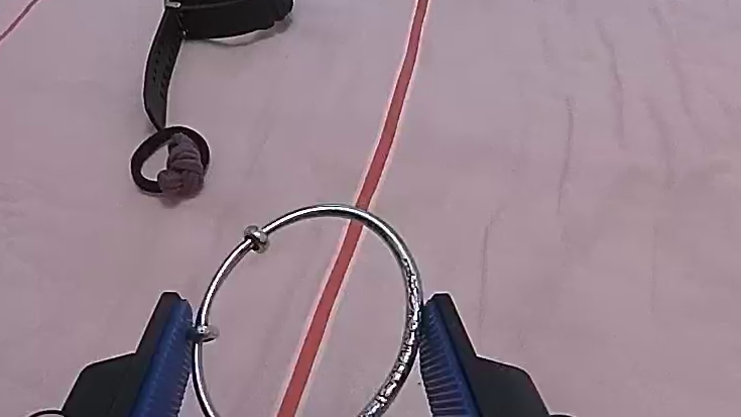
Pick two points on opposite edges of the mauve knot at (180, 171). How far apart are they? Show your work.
Actual span ≈ 2.8 cm
Opposite edges: (180, 134), (180, 197)
Span in pixels = 197 - 134 = 63 px
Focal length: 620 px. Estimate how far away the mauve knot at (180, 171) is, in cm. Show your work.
Depth = focal length × actual span / span in pixels = 620 × 2.8 / 63 = 27.6 cm
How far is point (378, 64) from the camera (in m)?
0.316
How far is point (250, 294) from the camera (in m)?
0.237
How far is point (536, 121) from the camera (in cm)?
28.3
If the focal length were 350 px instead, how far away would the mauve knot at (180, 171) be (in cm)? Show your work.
Depth = focal length × actual span / span in pixels = 350 × 2.8 / 63 = 15.6 cm
